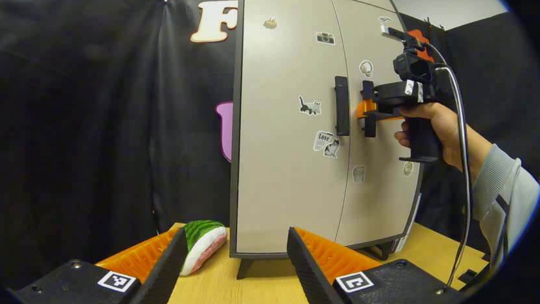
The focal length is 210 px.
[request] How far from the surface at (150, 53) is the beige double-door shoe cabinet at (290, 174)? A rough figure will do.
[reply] I'd say 0.81 m.
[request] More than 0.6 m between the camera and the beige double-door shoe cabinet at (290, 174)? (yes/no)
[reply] no
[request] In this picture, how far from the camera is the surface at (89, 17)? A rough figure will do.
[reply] I'd estimate 0.28 m.
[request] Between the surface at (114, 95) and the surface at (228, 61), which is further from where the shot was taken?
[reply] The surface at (228, 61) sits farther back.
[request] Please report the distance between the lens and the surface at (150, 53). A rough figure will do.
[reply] I'd estimate 0.69 m.
